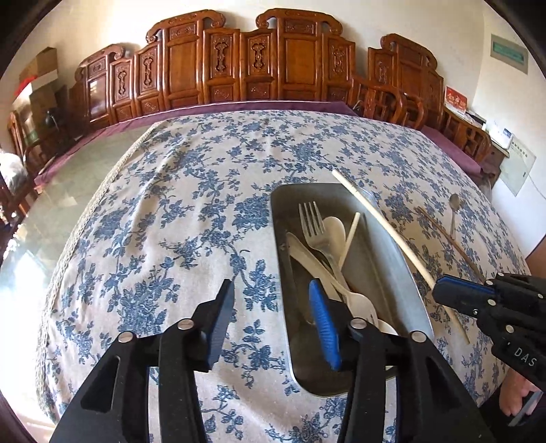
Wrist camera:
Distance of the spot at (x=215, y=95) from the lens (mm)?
about 1030 millimetres

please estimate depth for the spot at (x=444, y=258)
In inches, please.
about 9.2 inches

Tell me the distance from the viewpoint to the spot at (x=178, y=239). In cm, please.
about 24.6 centimetres

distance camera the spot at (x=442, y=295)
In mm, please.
about 110 millimetres

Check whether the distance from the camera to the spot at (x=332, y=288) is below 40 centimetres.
yes

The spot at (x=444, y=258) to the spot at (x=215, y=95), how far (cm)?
about 131.3 centimetres

